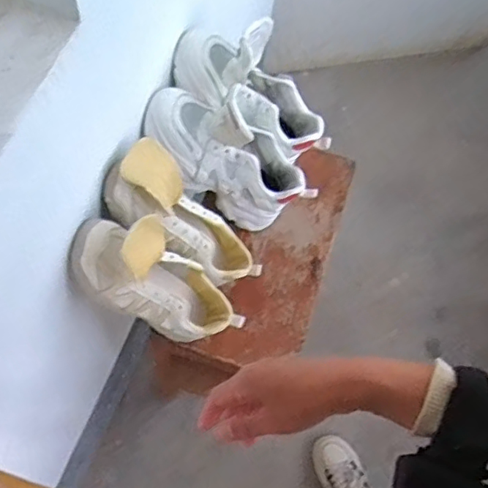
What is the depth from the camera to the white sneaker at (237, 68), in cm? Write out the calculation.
Opposite edges: (182, 36), (321, 136)
Actual size across the line of sight ≈ 23.5 cm
Size in the image = √((321 - 182)² + (136 - 36)²) = 171 px
Focal length ≈ 560 px
Distance from the camera = focal length · actual size / size in the image = 560 · 23.5 / 171 = 77.0 cm
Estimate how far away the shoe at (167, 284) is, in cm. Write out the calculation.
Opposite edges: (73, 239), (241, 326)
Actual size across the line of sight ≈ 23.7 cm
Size in the image = √((241 - 73)² + (326 - 239)²) = 189 px
Distance from the camera = focal length · actual size / size in the image = 560 · 23.7 / 189 = 70.2 cm
